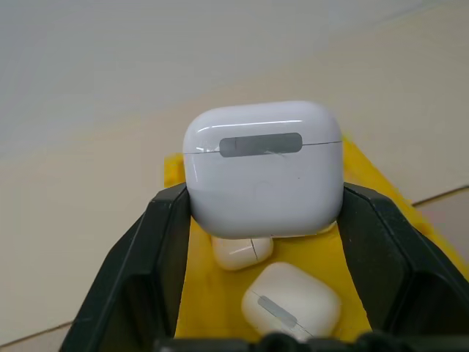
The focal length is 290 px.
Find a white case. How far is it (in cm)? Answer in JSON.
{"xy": [262, 169], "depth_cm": 8.5}
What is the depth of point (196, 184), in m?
0.09
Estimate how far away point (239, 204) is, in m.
0.09
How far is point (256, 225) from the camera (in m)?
0.09
